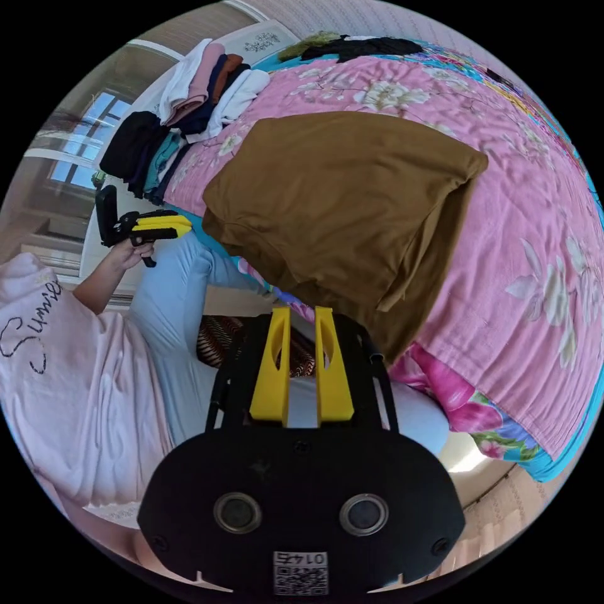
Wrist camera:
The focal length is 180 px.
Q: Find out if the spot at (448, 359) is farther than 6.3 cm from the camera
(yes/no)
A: yes
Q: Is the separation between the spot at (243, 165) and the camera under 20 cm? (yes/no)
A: no
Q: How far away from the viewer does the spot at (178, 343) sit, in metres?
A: approx. 0.295 m
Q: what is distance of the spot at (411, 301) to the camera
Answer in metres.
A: approx. 0.152 m
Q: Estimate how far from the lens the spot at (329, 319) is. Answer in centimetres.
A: approx. 10.5 cm
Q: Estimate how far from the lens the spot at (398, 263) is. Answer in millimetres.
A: approx. 154 mm
